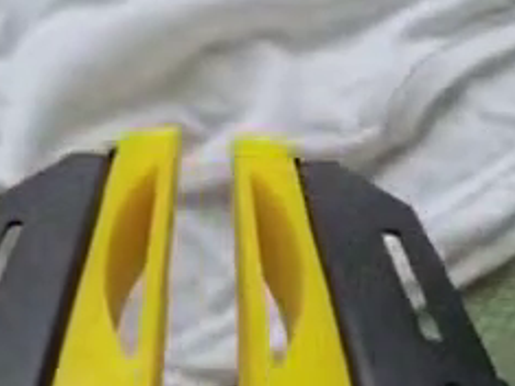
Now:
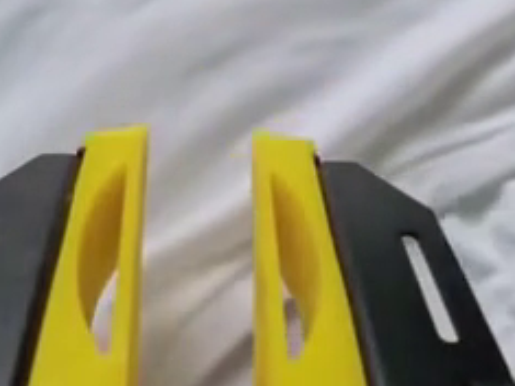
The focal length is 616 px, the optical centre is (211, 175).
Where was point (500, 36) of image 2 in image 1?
out of view
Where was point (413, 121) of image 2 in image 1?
out of view
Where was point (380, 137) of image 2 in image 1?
out of view
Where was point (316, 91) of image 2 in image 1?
out of view
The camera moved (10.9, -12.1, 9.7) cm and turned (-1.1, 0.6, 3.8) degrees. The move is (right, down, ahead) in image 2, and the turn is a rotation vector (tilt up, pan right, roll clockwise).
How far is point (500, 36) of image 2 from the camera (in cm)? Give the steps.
Match in image 1: out of view, so can't triangulate
Depth ~ 26.6 cm
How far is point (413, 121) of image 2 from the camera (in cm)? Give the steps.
Match in image 1: out of view, so can't triangulate
Depth ~ 24.8 cm
